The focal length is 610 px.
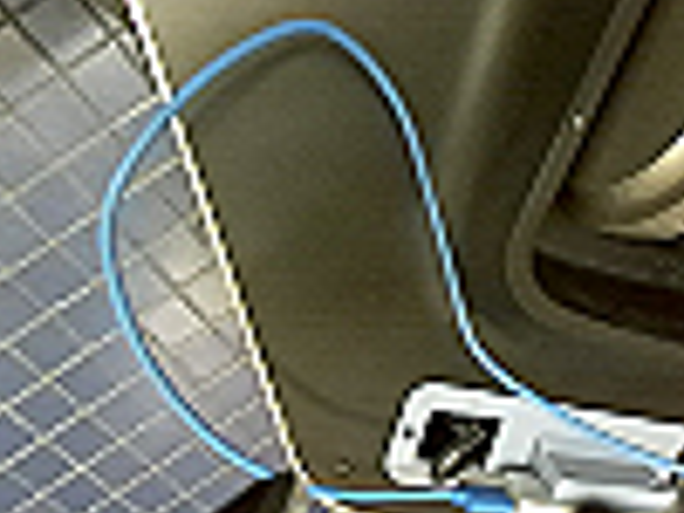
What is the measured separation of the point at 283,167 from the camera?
0.798 feet

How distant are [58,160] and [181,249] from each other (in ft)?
0.437

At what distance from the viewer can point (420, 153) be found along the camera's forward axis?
0.820 feet

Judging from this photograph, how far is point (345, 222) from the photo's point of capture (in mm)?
255

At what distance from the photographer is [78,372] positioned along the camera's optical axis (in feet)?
2.116

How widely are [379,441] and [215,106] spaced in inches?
6.63

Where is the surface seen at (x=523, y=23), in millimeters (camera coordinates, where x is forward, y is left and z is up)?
(239, -72, 92)

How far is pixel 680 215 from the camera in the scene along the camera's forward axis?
7.91 inches

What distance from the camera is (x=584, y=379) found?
301mm

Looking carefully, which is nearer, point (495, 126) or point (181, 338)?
point (495, 126)

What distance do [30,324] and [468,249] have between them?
50.7cm

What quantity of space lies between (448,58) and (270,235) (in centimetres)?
10.1

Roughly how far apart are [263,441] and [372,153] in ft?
1.795

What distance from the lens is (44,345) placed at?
62.7 cm

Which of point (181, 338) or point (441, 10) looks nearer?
point (441, 10)

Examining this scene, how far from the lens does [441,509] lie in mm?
302

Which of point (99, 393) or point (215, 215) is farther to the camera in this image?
point (99, 393)

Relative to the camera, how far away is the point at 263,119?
236mm

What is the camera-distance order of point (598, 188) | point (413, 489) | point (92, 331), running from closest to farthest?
point (598, 188), point (413, 489), point (92, 331)

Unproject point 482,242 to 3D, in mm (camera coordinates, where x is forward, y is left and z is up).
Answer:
(258, -59, 6)

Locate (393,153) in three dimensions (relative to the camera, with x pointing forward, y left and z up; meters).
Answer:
(0.251, -0.021, 0.042)

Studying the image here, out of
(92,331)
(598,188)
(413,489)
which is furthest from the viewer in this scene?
(92,331)

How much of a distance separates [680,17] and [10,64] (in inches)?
20.17
